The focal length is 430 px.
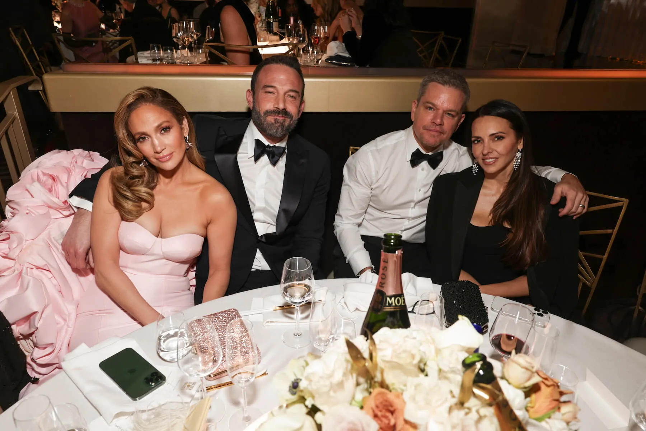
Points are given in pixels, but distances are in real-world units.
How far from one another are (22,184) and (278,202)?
1187mm

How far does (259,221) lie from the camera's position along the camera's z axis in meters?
2.38

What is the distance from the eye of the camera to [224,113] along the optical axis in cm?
282

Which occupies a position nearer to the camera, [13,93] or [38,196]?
[38,196]

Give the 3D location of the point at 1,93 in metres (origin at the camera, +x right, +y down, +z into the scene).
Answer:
(-1.73, -0.66, 2.30)

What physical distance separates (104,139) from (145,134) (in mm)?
1063

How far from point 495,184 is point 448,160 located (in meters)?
0.33

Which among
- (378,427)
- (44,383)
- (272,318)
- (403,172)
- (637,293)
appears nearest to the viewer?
(378,427)

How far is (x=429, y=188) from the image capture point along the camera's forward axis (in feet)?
8.04

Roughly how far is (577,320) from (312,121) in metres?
2.21

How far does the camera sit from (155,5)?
638 centimetres

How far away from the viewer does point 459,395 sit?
674mm

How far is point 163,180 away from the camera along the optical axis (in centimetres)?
199

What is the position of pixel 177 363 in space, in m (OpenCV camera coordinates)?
(-0.40, 0.41, 1.18)

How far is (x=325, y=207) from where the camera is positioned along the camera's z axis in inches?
94.7

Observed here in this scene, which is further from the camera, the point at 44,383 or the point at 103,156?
the point at 103,156

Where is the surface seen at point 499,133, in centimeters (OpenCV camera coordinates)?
(83, -39, 201)

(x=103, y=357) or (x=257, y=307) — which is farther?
(x=257, y=307)

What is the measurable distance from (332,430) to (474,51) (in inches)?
318

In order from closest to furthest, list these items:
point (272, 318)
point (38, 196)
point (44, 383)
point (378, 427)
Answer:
point (378, 427) → point (44, 383) → point (272, 318) → point (38, 196)

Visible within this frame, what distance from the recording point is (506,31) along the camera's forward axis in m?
7.44

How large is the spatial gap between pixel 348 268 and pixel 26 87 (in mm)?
5238

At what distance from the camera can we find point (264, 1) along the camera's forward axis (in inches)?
244
